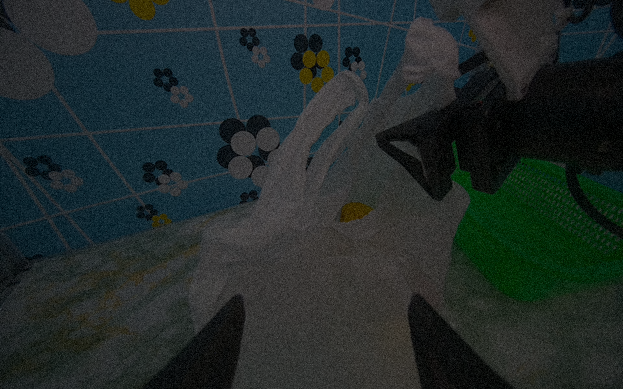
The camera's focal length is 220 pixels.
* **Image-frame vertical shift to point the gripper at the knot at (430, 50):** up
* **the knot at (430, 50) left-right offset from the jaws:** right 0.065 m
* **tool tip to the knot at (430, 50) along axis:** 0.089 m
